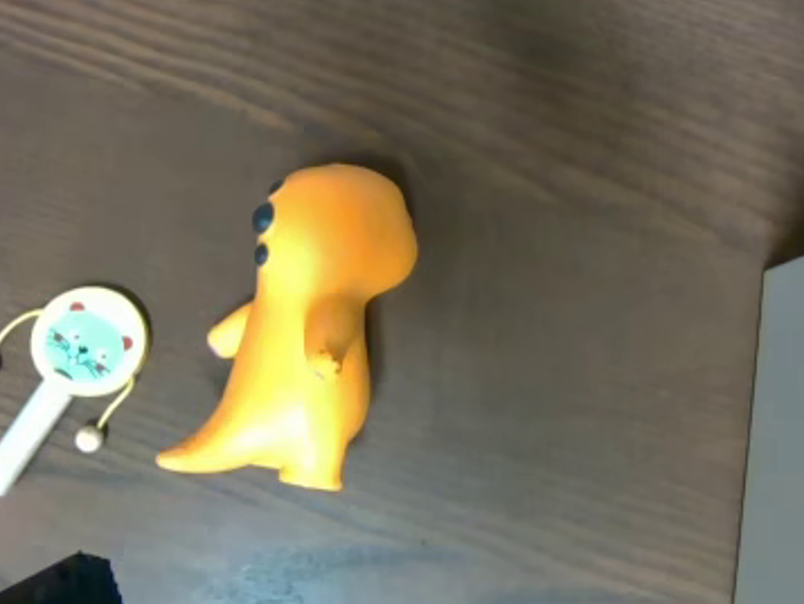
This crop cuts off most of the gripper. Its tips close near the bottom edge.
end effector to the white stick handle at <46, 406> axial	210 mm
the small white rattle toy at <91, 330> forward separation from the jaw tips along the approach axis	231 mm
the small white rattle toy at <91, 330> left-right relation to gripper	left
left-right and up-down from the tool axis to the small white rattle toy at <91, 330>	left 167 mm, down 72 mm
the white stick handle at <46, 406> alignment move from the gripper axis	left 185 mm, down 100 mm
